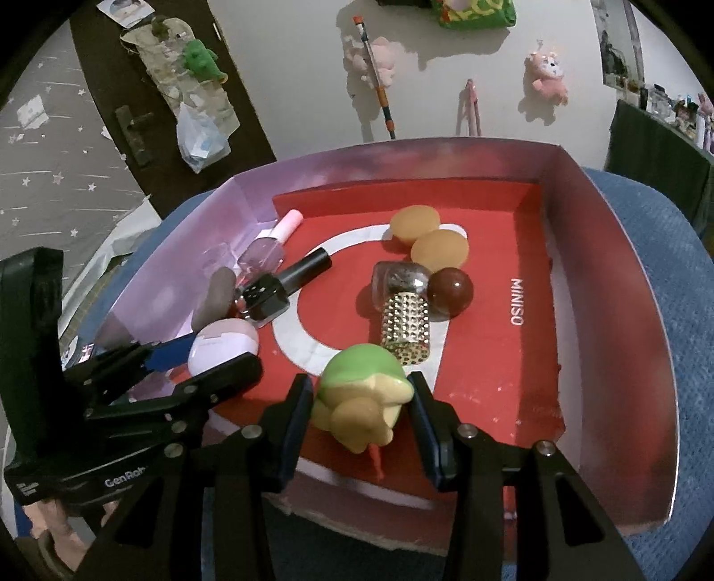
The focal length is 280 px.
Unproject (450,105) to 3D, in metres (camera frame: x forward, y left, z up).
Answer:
(0.915, -0.413, 0.909)

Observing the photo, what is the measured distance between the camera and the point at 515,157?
0.155 meters

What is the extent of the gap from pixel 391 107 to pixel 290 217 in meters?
1.141

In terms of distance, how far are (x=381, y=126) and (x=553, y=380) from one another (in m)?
1.345

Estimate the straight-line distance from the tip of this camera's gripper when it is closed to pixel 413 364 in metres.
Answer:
0.031

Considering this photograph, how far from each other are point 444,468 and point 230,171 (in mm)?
1325

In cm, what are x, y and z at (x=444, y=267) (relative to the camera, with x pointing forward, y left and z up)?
(15.7, -5.2, 2.6)

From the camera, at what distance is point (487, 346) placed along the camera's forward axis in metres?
0.134

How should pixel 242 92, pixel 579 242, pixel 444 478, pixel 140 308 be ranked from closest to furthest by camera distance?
pixel 444 478
pixel 579 242
pixel 140 308
pixel 242 92

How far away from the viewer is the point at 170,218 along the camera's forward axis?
49.9 centimetres

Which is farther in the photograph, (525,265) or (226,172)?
(226,172)

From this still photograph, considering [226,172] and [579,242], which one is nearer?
[579,242]

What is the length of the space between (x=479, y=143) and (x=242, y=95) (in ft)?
4.716

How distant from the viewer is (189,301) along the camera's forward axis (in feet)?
0.758

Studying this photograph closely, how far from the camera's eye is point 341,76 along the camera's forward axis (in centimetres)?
91.0

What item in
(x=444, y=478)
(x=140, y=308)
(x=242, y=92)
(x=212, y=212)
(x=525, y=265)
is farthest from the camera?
(x=242, y=92)

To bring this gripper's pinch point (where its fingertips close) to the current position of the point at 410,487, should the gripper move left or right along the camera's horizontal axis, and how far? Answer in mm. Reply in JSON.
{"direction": "right", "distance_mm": 22}

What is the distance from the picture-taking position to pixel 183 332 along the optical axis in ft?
0.710

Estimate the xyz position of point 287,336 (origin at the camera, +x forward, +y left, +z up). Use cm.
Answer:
(17.9, 4.7, -1.7)

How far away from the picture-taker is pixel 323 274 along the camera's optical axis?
20.9cm

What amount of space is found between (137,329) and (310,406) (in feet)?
0.620

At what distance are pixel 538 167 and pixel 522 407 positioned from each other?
169mm

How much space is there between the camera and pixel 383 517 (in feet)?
0.267

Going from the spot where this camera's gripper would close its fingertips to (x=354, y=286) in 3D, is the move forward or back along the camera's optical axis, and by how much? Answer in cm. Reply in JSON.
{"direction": "forward", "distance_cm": 6.2}

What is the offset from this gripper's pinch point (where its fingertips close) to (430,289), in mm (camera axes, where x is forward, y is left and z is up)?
(16, -38, 48)

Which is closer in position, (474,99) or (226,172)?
(474,99)

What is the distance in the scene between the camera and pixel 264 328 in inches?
7.47
